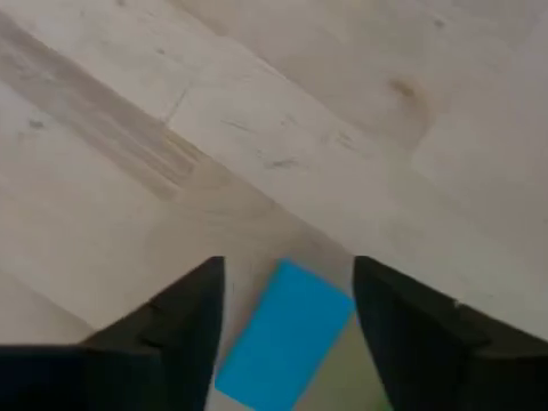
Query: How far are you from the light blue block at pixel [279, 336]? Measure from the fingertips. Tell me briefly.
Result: approx 2.7 inches
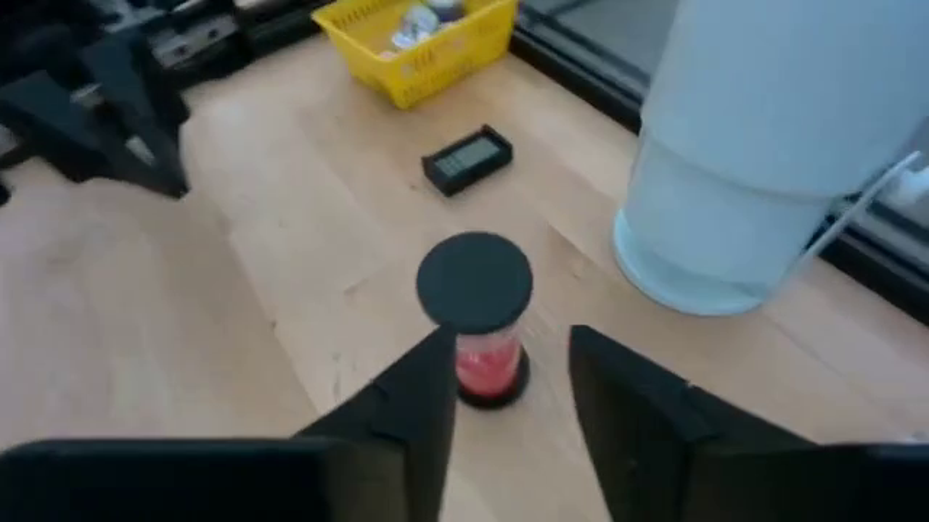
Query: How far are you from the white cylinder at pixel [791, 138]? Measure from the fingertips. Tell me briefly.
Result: approx 5.8 inches
